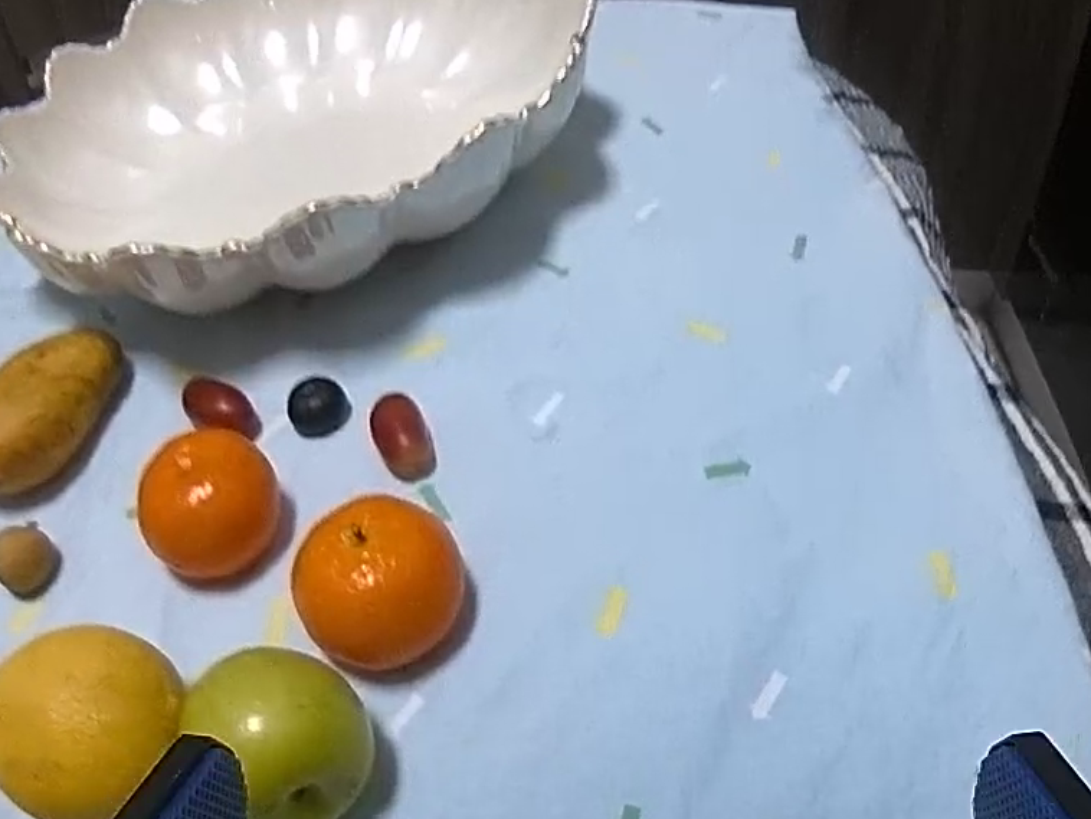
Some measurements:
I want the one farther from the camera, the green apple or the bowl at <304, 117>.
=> the bowl
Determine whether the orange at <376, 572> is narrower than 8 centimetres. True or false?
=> true
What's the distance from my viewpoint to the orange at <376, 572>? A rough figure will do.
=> 22 centimetres
